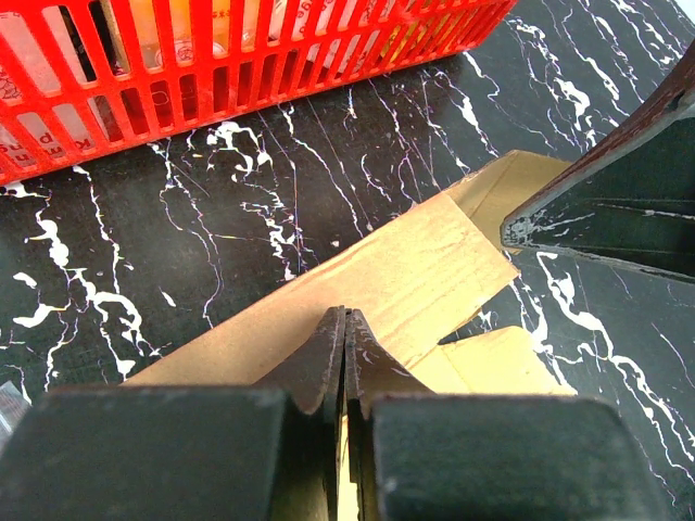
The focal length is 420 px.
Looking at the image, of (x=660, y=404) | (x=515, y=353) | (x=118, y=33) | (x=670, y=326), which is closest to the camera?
(x=118, y=33)

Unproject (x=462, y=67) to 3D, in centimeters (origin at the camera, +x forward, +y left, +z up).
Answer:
(35.9, -9.6, 16.8)

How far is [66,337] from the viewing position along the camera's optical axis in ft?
0.682

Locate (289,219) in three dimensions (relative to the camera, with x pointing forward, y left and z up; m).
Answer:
(0.264, 0.037, 0.028)

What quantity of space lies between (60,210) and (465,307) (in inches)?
8.57

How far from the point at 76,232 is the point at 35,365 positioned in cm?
7.1

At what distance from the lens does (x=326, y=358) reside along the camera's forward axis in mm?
96

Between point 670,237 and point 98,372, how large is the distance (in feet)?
0.845

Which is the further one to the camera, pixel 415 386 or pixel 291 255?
pixel 291 255

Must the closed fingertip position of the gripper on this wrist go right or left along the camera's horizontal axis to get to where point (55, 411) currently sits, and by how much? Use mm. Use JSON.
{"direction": "left", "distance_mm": 21}

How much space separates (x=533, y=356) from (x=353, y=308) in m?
0.181

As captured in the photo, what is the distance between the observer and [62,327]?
20.9 cm

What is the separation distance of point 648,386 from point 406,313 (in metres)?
0.240

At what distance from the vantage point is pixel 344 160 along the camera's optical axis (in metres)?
0.291

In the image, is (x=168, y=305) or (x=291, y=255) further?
(x=291, y=255)

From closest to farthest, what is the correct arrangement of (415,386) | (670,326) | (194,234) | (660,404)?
(415,386) < (194,234) < (660,404) < (670,326)

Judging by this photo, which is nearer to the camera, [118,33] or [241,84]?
[118,33]

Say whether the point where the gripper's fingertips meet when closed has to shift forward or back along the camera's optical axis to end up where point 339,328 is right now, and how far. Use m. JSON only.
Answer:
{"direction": "back", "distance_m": 0.030}

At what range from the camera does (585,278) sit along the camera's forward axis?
311mm

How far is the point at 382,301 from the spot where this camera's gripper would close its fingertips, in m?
0.018

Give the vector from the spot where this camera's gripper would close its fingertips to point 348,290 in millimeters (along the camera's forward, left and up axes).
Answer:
(8, -2, 10)

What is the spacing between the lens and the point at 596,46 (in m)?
0.426

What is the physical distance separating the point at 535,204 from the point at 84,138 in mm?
225

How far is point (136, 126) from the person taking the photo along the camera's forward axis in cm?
23.3

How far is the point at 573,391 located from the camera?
10.81 inches

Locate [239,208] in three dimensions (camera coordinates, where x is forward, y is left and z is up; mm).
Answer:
(257, 67, 34)

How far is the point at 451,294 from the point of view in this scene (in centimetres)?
16.5
